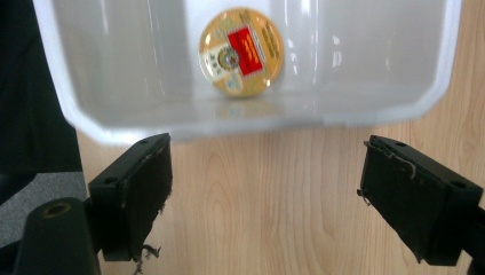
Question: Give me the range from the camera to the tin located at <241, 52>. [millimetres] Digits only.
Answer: 210

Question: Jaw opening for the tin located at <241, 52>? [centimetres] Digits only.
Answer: 7.1

